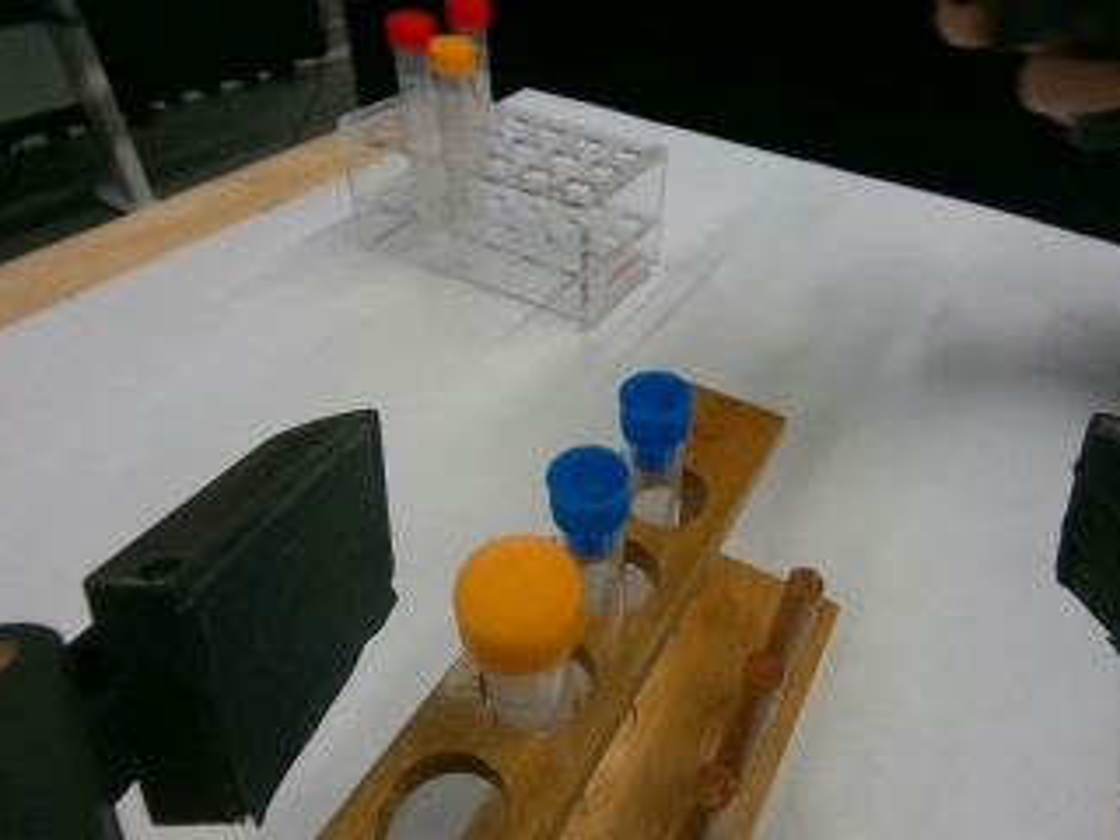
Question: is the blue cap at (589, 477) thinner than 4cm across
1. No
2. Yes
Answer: 2

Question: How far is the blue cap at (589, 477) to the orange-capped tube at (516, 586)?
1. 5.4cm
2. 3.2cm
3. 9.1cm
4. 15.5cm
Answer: 2

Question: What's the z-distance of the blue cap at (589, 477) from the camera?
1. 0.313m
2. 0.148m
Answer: 2

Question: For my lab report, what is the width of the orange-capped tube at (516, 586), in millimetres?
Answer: 19mm

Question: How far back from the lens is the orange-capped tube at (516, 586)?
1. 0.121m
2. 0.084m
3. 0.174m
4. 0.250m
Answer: 1

